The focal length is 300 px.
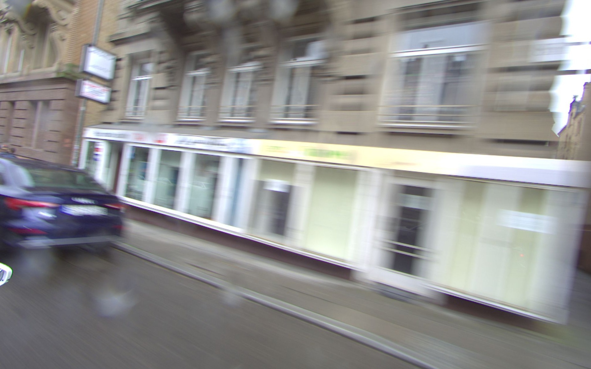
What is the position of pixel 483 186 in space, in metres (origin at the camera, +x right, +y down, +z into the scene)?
(2.71, -0.09, 4.41)

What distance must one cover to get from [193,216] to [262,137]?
2475 mm

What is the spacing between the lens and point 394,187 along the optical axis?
17.8ft

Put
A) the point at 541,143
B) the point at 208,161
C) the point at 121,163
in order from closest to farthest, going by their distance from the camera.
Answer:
the point at 541,143, the point at 208,161, the point at 121,163

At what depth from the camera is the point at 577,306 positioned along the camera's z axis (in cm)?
607

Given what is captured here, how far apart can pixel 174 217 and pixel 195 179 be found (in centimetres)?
104

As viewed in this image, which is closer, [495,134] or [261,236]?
[495,134]

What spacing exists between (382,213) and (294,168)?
1920 mm

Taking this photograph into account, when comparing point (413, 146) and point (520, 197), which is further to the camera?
point (413, 146)

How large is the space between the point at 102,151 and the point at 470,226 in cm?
1000

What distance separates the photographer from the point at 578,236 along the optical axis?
1262cm

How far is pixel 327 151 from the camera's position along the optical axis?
5334 mm

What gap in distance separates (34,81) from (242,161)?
12.2 meters

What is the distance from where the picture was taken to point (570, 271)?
11.2 m

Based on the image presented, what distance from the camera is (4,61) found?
16.0 m

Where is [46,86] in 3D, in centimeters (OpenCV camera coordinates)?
(-1028, -421, 1249)

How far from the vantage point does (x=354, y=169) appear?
513 cm

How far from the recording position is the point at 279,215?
7333mm

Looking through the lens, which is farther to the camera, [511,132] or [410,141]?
[410,141]

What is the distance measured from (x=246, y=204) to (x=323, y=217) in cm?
167

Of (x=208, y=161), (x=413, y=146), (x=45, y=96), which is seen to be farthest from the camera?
(x=45, y=96)

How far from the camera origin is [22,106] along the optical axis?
13678mm

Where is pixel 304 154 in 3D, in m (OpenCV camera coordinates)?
(0.15, -0.68, 5.60)
